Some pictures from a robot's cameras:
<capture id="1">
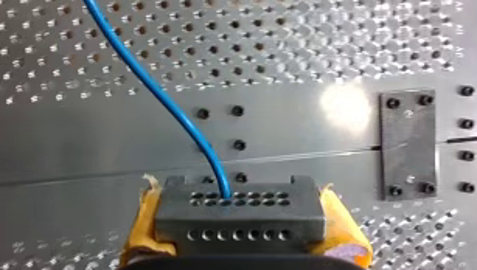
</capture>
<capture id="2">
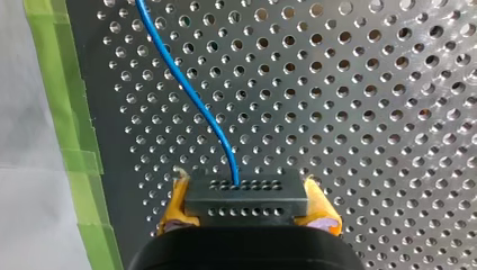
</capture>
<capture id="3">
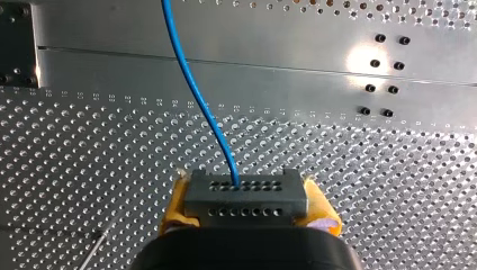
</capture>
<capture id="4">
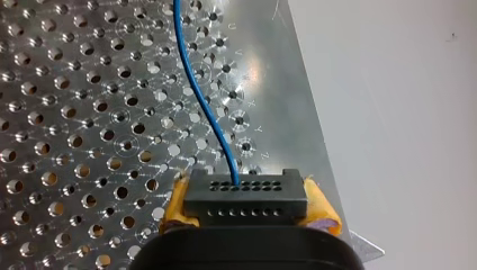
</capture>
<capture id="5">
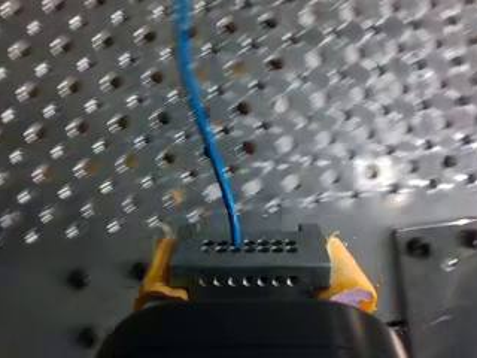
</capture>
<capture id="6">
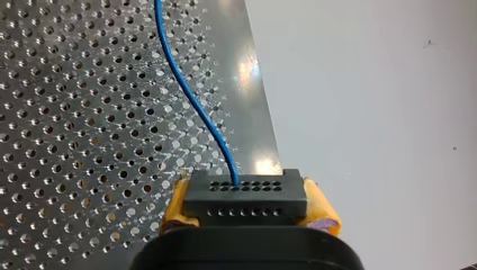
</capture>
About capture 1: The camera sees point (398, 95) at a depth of 0.423 m.
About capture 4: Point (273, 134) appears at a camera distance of 0.252 m.
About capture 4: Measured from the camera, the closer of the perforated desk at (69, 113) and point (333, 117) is the perforated desk at (69, 113).
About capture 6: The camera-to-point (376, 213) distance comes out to 1.076 m.
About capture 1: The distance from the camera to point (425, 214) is 0.441 m.
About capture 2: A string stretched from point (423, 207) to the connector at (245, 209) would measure 0.230 m.
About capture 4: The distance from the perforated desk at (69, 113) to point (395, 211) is 0.259 m.
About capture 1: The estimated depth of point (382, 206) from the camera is 0.436 m.
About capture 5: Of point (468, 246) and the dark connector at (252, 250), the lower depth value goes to the dark connector at (252, 250).
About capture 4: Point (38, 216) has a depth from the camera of 0.213 m.
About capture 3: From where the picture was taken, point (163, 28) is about 0.409 m away.
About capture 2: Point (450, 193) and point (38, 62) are 0.375 m apart.
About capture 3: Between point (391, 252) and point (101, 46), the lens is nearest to point (101, 46).
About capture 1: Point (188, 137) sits 0.409 m from the camera.
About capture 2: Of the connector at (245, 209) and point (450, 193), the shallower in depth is the connector at (245, 209).
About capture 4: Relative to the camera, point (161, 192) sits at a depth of 0.230 m.
